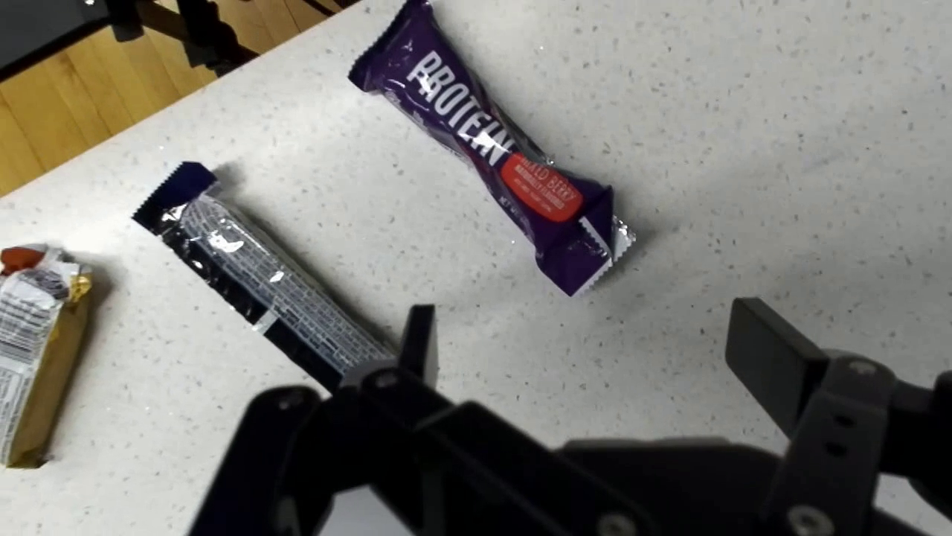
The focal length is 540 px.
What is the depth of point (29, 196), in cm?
28.0
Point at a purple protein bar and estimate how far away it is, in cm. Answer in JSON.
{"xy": [477, 141], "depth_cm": 22.9}
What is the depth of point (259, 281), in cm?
25.8
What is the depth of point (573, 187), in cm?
23.1
